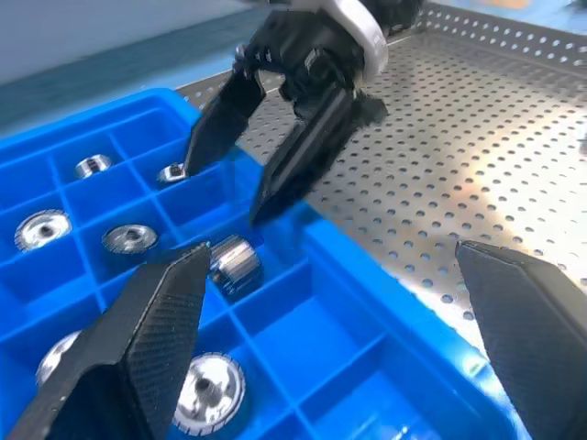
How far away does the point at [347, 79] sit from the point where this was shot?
approximately 182 mm
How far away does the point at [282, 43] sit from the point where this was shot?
approximately 188 mm
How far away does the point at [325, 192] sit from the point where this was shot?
approximately 327 mm
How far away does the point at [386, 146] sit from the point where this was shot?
approximately 374 mm
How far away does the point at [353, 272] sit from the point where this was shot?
approximately 186 mm
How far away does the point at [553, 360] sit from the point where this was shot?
approximately 64 mm
